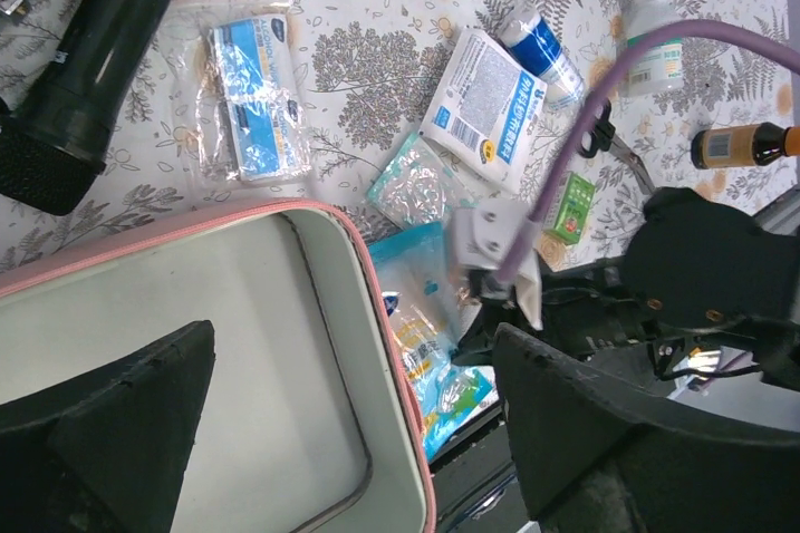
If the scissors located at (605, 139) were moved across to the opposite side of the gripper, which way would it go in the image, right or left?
Left.
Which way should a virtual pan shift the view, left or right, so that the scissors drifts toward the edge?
Left.
